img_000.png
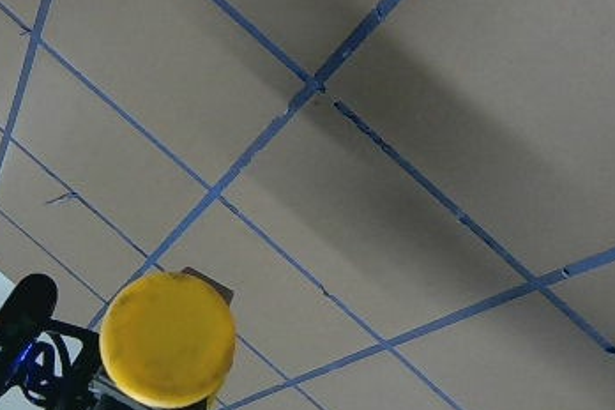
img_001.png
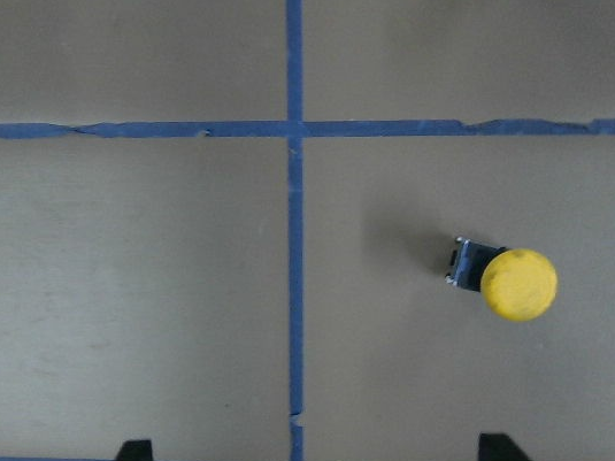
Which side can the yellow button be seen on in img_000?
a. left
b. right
a

